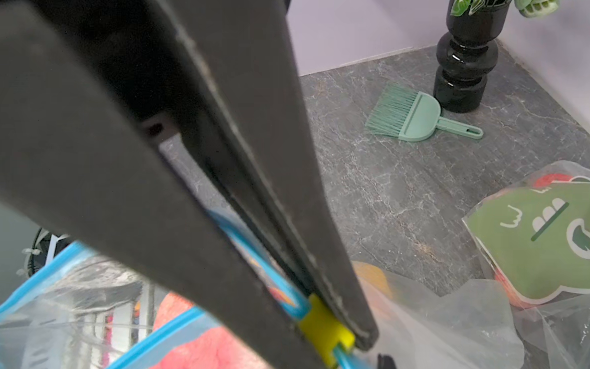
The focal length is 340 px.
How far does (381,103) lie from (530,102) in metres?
0.28

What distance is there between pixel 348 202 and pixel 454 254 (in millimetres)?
166

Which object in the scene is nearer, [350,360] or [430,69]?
[350,360]

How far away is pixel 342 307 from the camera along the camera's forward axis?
73mm

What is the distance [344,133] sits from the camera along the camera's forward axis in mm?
577

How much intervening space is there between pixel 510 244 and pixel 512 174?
7.44 inches

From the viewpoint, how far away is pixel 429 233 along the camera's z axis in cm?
43.9

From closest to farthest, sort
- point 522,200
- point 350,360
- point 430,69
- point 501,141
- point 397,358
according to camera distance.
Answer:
point 350,360 → point 397,358 → point 522,200 → point 501,141 → point 430,69

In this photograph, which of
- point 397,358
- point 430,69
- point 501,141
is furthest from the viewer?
point 430,69

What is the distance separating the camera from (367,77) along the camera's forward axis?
659mm

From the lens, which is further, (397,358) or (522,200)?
(522,200)

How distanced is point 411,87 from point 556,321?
45.2 cm

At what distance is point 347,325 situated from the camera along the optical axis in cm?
7.6

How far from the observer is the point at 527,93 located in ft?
1.87

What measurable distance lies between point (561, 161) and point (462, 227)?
157 mm

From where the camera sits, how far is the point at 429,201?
468 millimetres

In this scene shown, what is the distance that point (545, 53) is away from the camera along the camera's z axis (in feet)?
1.91

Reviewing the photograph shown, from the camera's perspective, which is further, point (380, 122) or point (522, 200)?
point (380, 122)

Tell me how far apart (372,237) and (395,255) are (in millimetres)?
40

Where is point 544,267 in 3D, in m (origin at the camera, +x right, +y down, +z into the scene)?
(0.264, 0.083, 0.309)

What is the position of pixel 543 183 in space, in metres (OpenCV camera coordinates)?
(0.305, -0.001, 0.362)

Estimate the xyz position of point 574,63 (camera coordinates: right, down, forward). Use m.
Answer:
(0.507, -0.207, 0.523)

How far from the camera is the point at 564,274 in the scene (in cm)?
30.0
